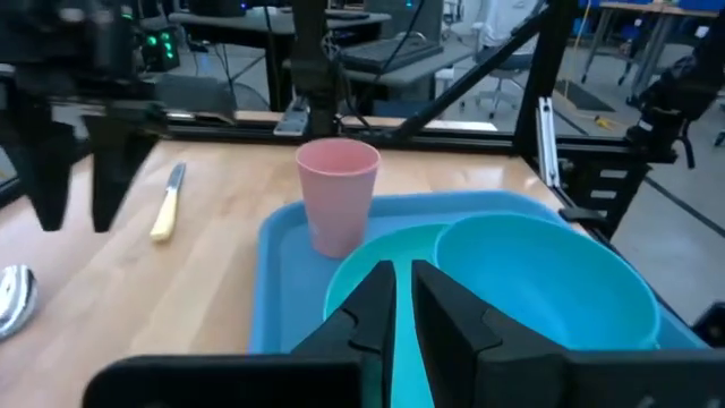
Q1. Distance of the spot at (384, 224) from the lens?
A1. It's about 0.453 m away.

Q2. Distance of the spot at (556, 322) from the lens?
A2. It's about 0.288 m away.

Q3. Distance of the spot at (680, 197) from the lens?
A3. It's about 2.323 m away.

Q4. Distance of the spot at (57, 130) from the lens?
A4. It's about 0.234 m away.

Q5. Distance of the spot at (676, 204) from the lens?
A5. It's about 2.274 m away.

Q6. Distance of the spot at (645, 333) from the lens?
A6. It's about 0.228 m away.

